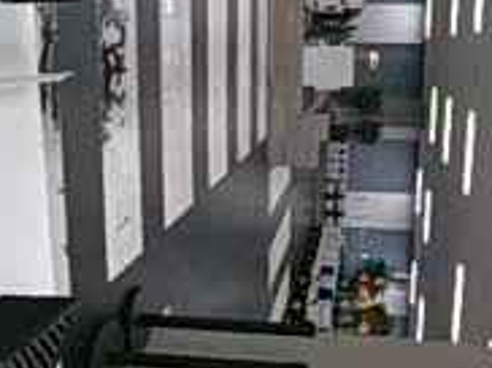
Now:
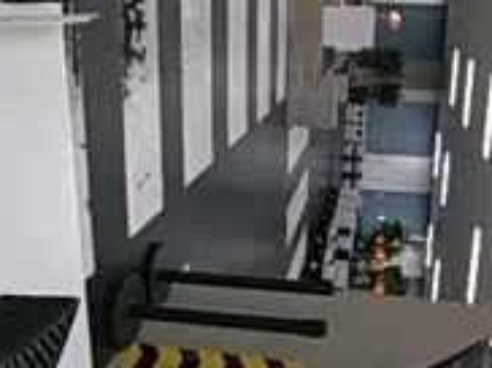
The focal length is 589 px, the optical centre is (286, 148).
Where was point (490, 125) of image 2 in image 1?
[469, 162]
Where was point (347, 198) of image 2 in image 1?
[329, 237]
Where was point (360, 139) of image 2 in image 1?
[342, 177]
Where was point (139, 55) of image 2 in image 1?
[118, 98]
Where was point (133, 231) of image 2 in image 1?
[112, 275]
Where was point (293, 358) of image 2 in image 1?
out of view
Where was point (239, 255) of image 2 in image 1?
[220, 297]
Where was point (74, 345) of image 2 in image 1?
out of view
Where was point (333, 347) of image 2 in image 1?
out of view
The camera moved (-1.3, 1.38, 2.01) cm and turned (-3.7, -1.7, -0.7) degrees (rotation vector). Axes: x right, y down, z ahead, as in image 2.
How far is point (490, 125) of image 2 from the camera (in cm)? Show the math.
Same point in image 1: (469, 162)
Lens distortion: small
Corrected for the turn = (469, 162) rotated by (3.7, 1.7, 0.7) degrees = (488, 126)
Shift in x = 488 - 490 = -2 px, too small to triangulate
Depth by eye: about 832.1 cm
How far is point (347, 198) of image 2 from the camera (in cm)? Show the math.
Same point in image 1: (329, 237)
Lens distortion: small
Corrected for the turn = (329, 237) rotated by (3.7, 1.7, 0.7) degrees = (345, 199)
Shift in x = 345 - 347 = -2 px, too small to triangulate
Depth by eye: about 1275.6 cm
